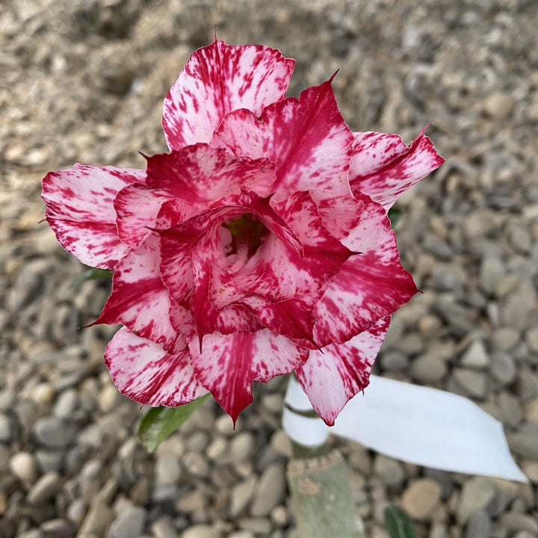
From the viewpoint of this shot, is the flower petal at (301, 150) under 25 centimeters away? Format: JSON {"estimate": true}
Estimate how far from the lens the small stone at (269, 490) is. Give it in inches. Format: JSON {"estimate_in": 12.9}
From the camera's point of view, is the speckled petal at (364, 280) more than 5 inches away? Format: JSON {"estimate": true}
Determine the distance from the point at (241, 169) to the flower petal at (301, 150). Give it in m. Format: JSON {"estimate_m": 0.013}
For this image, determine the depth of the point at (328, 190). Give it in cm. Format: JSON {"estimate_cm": 15.5}
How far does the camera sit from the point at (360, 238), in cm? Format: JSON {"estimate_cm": 15.8}
